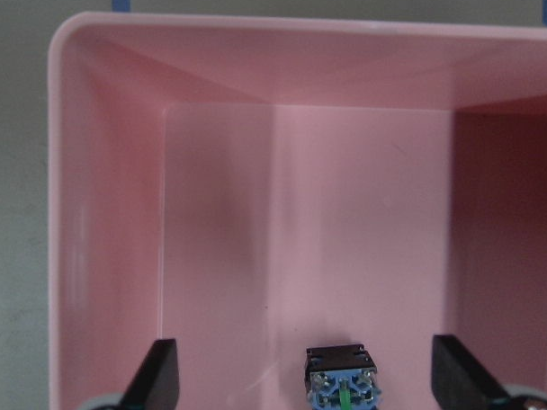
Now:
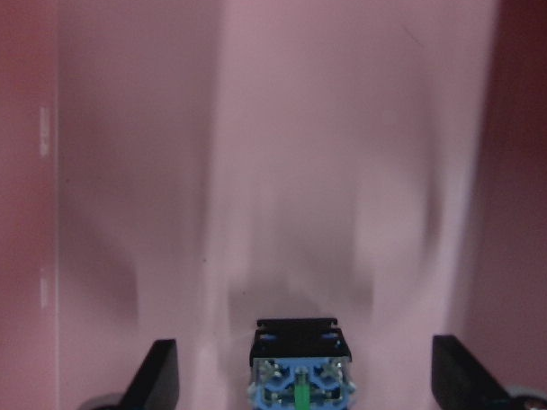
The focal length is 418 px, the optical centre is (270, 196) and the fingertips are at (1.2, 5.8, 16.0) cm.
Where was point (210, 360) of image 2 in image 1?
[273, 378]
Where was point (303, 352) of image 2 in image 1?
[343, 366]
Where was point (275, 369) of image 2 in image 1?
[325, 380]
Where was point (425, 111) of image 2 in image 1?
[412, 195]
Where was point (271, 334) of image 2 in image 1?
[318, 358]
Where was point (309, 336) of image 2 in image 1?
[345, 356]
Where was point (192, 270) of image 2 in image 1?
[257, 314]
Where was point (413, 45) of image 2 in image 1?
[400, 154]
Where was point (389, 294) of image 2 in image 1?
[399, 324]
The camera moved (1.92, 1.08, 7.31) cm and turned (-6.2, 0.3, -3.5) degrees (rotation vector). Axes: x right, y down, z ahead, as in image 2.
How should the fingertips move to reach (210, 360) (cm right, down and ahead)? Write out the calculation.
Match in image 1: (273, 378)
Lens distortion: small
Without the rotation = (273, 378) rotated by (6.2, -0.3, 3.5) degrees = (261, 326)
Disparity in x = 261 - 210 = 51 px
Pixels from centre = 261 - 270 = -9 px
Depth = (focal length * move right - pixels from centre * move ahead) / disparity = (418 * 1.92 - (-9) * 7.31) / 51 = (802.56 - (-65.79)) / 51 = 868.35 / 51 = 17.0 cm
Right of the camera = (x - centre x) * depth / focal length = (210 - 270) * 17.0 / 418 = -2.4 cm
Down from the camera = (y - centre y) * depth / focal length = (360 - 196) * 17.0 / 418 = 6.7 cm
From the fingertips = (right, down, depth) - fingertips = (-2.4, 6.7, 17.0) - (1.2, 5.8, 16.0) = (-3.6, 0.9, 1.0) cm
Would closing now pinch that exact spot? maybe
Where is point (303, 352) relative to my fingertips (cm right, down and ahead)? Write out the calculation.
Match in image 1: (343, 366)
Lens distortion: small
Without the rotation = (343, 366) rotated by (6.2, -0.3, 3.5) degrees = (329, 319)
Disparity in y = 319 - 352 = -33 px
Pixels from centre = 319 - 196 = 123 px
Depth = (focal length * move down - pixels from centre * move ahead) / disparity = (418 * 1.08 - 123 * 7.31) / (-33) = (451.44 - 899.13) / (-33) = -447.69 / (-33) = 13.6 cm
Right of the camera = (x - centre x) * depth / focal length = (303 - 270) * 13.6 / 418 = 1.1 cm
Down from the camera = (y - centre y) * depth / focal length = (352 - 196) * 13.6 / 418 = 5.1 cm
From the fingertips = (right, down, depth) - fingertips = (1.1, 5.1, 13.6) - (1.2, 5.8, 16.0) = (-0.1, -0.7, -2.4) cm
Would closing now pinch that exact spot? yes
